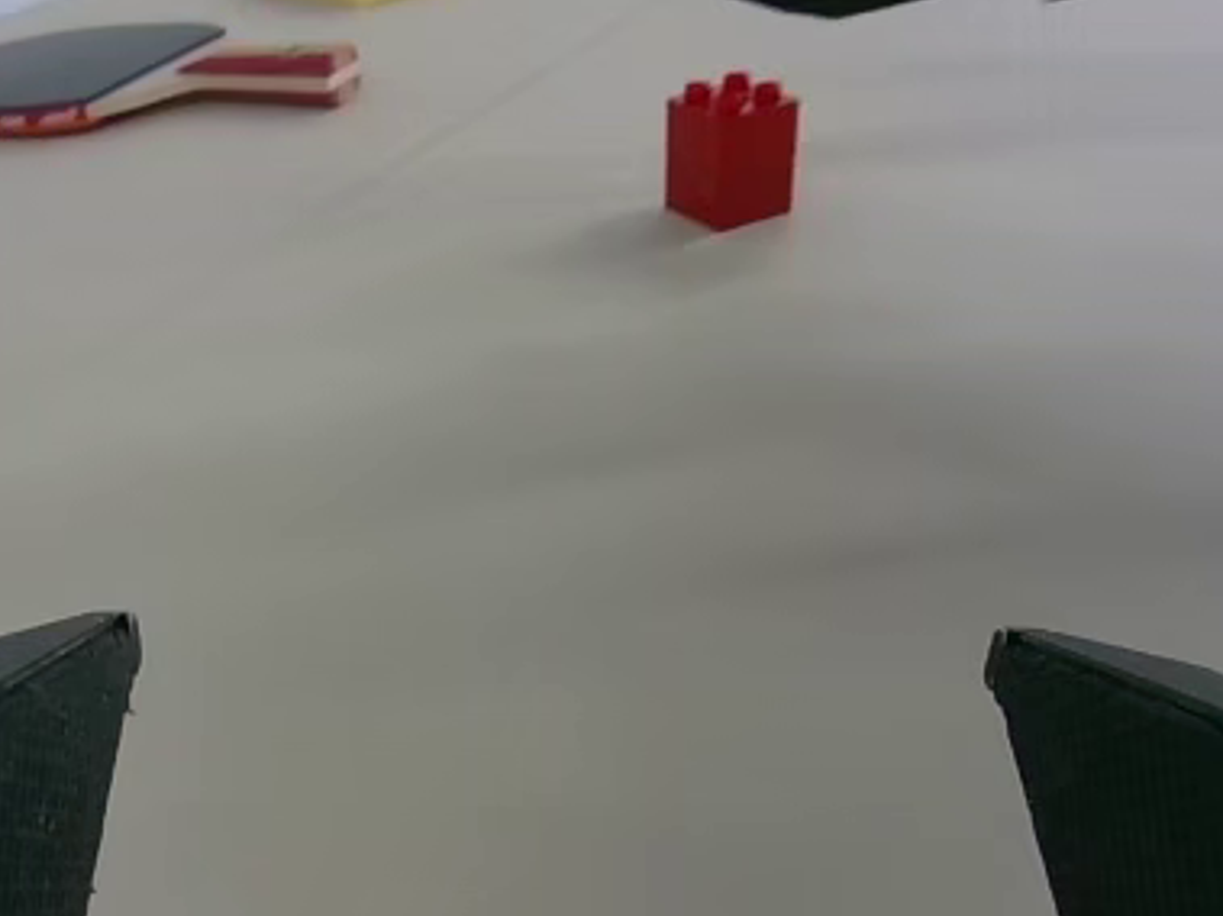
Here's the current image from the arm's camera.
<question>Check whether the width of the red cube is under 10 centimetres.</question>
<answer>yes</answer>
